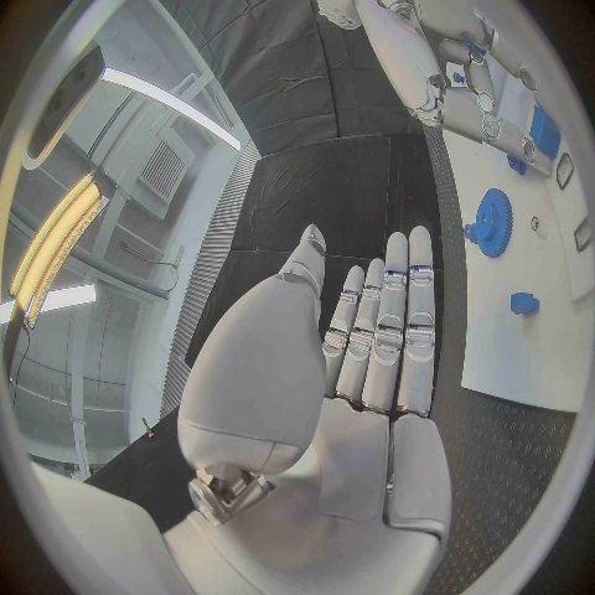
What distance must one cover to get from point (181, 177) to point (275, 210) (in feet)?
5.756

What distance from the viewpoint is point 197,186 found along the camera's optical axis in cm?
175.1

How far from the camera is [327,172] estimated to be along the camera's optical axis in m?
0.919

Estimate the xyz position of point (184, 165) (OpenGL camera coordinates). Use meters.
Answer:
(-1.523, 1.413, -1.634)

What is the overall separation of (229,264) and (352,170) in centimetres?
93.8

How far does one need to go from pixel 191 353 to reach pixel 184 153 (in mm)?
2032

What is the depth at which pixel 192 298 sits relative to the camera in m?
1.294

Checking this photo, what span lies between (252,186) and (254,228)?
1.111 feet

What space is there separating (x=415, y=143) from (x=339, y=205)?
2.142 feet

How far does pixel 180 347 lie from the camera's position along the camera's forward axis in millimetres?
1249

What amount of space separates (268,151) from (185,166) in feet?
4.580

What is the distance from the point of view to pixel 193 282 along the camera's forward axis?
1.330 metres

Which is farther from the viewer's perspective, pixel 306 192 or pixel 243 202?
pixel 243 202

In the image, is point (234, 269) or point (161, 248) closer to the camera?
point (234, 269)

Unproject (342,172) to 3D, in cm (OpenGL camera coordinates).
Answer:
(25.3, 60.6, -87.9)

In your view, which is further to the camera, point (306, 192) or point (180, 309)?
point (180, 309)

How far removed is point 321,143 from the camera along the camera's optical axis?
1.005 m

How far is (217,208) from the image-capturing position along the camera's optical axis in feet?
4.627

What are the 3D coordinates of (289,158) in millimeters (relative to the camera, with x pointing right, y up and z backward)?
(-80, 840, -1079)

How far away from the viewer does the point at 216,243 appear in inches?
51.00

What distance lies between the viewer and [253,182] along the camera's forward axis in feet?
3.828

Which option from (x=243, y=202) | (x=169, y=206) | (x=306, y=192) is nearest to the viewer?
(x=306, y=192)

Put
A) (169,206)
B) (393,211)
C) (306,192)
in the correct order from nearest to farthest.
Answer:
(393,211), (306,192), (169,206)
